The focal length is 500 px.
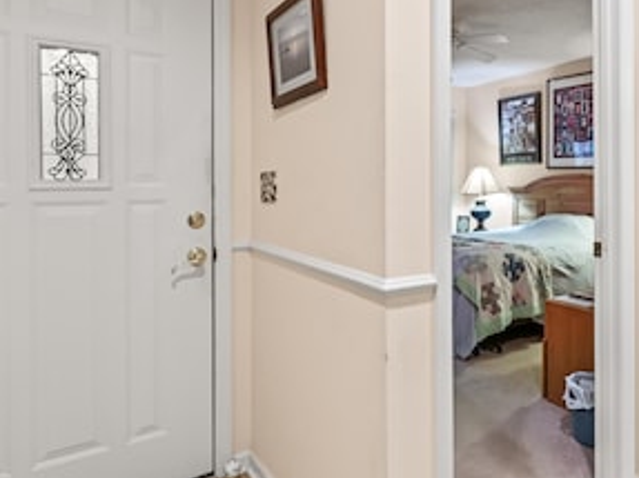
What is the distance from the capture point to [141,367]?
210cm

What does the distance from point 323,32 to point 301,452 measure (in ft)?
4.39

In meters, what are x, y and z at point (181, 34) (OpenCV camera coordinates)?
(-0.48, -0.79, 1.99)

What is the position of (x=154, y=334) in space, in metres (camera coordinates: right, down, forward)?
(-0.55, 0.32, 2.10)

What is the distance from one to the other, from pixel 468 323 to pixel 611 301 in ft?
4.64

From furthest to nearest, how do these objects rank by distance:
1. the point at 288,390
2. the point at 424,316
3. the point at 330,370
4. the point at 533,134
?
the point at 533,134 → the point at 288,390 → the point at 330,370 → the point at 424,316

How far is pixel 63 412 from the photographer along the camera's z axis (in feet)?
6.64

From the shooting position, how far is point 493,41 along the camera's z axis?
149 inches

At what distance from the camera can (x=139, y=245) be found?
2.04m

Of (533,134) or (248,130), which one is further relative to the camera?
(533,134)

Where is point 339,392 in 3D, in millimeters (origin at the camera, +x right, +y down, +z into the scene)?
(87, 420, 1519)

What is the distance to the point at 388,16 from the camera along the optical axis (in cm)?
114

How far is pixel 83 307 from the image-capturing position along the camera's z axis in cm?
200

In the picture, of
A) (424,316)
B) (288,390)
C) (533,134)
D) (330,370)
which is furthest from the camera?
(533,134)

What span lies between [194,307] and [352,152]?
107 cm

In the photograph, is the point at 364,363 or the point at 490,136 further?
the point at 490,136

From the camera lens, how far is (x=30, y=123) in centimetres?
186

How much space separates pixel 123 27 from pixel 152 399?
52.8 inches

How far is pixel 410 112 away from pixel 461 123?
502 centimetres

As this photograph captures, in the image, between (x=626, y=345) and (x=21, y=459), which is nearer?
(x=626, y=345)

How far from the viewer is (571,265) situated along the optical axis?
3354mm

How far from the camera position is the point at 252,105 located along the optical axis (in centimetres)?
211

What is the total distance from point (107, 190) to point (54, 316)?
17.3 inches
